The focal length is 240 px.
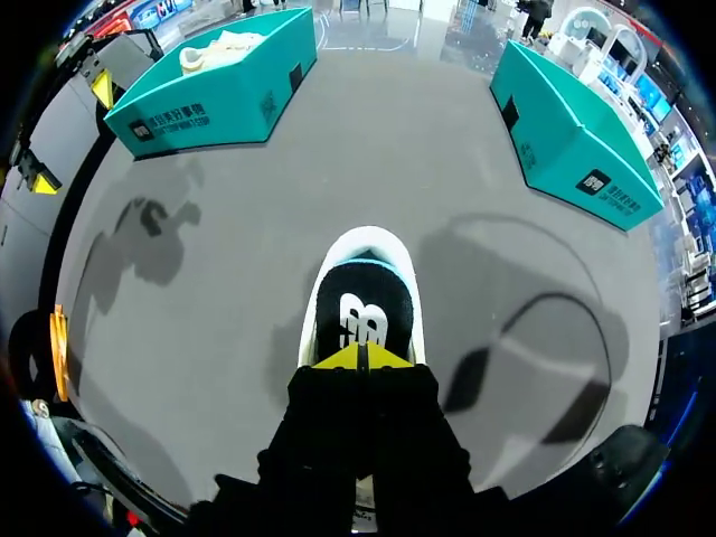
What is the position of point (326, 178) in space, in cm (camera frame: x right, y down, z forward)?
(-4.2, -9.9, 27.9)

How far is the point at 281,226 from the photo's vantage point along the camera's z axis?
0.845ft

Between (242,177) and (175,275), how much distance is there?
0.16 metres

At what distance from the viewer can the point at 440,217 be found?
0.26 m

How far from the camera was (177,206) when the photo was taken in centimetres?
26.7

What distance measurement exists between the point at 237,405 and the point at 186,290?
0.15 m

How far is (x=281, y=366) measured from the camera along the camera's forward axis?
0.21 m

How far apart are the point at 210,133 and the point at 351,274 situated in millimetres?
333

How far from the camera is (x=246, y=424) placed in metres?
0.19

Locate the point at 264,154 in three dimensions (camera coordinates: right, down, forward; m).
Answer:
(-0.135, -0.146, 0.292)

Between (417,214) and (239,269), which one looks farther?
(417,214)

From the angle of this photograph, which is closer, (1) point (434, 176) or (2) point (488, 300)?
(2) point (488, 300)

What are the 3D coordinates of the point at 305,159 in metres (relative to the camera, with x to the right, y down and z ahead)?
(-0.072, -0.131, 0.288)

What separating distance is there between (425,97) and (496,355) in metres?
0.41

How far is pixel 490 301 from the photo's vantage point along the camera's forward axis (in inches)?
9.23

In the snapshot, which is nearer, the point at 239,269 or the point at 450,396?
the point at 450,396

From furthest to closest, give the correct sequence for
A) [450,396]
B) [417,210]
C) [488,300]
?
[417,210]
[488,300]
[450,396]

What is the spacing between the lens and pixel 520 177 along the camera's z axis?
0.29 metres

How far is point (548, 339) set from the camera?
0.22m

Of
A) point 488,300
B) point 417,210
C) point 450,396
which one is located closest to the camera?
point 450,396

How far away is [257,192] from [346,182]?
113 mm

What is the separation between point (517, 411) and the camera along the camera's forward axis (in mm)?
192

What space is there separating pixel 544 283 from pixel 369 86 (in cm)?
42.2
